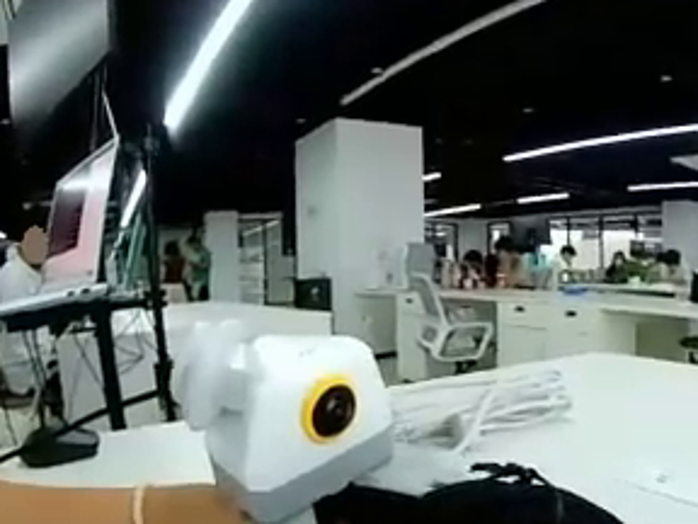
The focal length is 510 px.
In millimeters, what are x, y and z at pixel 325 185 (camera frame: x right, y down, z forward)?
(-236, -761, 5057)

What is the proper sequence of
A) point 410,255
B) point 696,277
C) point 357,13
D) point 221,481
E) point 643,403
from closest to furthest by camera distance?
point 221,481 → point 643,403 → point 696,277 → point 357,13 → point 410,255

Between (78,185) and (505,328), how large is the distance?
261.8cm

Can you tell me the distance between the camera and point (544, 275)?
4.153 metres

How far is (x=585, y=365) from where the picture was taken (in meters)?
0.862

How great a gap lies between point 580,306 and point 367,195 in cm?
284.6

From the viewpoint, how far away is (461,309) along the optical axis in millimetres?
3561

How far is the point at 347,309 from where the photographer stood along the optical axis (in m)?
4.796

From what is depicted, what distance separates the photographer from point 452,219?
548.2 centimetres

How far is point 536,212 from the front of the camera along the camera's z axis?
16.815 feet

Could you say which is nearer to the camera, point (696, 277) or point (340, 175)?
point (696, 277)

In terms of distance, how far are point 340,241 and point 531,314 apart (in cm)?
239.4

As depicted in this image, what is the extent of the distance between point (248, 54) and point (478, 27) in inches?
71.95

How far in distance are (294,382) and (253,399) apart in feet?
0.058

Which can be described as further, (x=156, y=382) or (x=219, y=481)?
(x=156, y=382)

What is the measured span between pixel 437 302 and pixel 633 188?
10.018 feet

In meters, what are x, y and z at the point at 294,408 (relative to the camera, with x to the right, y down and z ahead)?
(-0.022, 0.056, 0.191)

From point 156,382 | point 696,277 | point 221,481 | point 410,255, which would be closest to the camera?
point 221,481

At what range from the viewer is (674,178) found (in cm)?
467.0

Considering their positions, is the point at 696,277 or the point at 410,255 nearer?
the point at 696,277

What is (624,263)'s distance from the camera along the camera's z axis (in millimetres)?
4440

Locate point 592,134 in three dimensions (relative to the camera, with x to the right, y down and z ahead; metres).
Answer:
(2.339, -1.362, 4.595)

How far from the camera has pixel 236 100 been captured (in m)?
4.814
